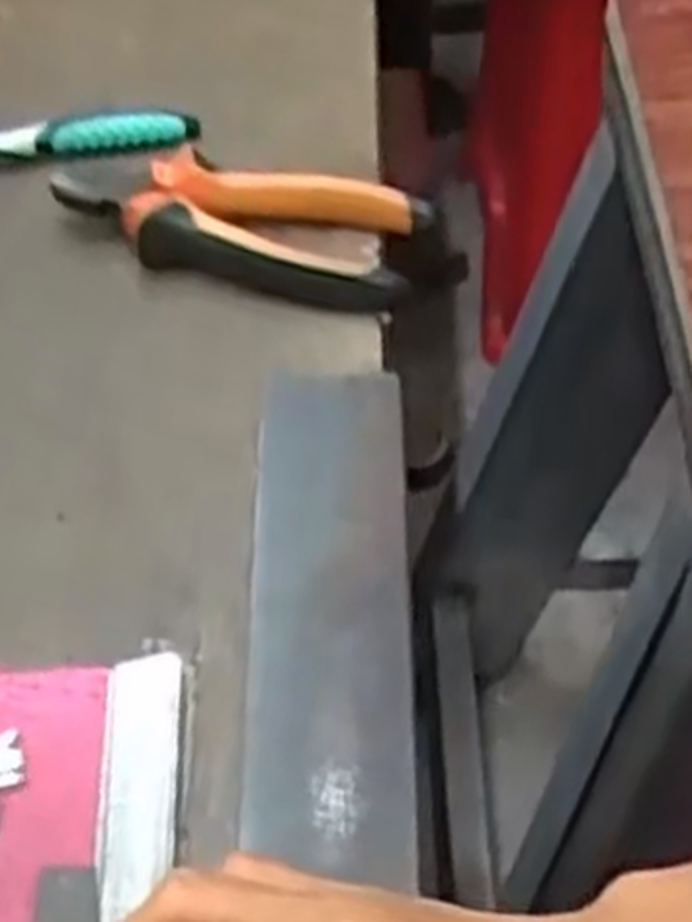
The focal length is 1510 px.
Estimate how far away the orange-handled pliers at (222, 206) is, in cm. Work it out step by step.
Edges: (51, 182), (461, 261)
Real size parallel to the image plane ~ 16.3 cm
Size in the image = sqrt((461 - 51)**2 + (261 - 182)**2) = 418 px
Distance from the camera = focal length * real size / size in the image = 1510 * 16.3 / 418 = 58.9 cm
